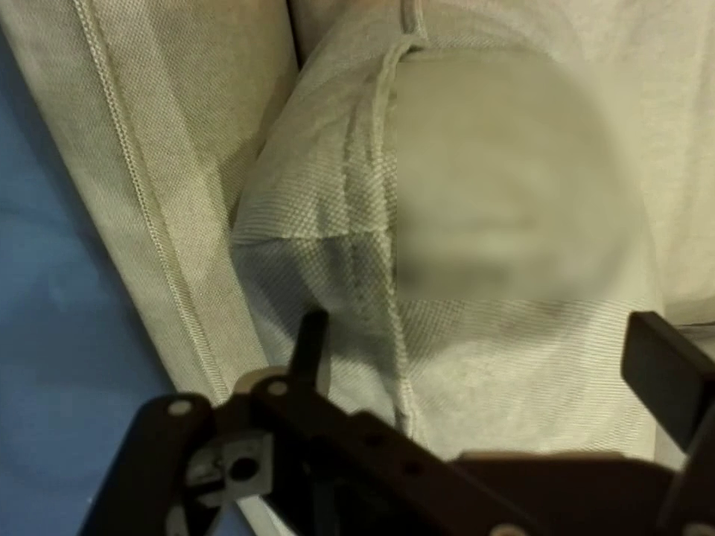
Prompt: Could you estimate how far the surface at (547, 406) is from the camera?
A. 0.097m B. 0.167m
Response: B.

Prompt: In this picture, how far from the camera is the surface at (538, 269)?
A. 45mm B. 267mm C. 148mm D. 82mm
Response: C.

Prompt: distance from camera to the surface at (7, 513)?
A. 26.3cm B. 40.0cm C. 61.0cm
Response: A.

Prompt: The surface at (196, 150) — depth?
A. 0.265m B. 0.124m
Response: A.

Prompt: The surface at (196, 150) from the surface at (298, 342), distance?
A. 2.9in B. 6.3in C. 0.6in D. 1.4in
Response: B.

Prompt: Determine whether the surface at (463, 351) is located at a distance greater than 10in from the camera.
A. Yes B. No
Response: B.

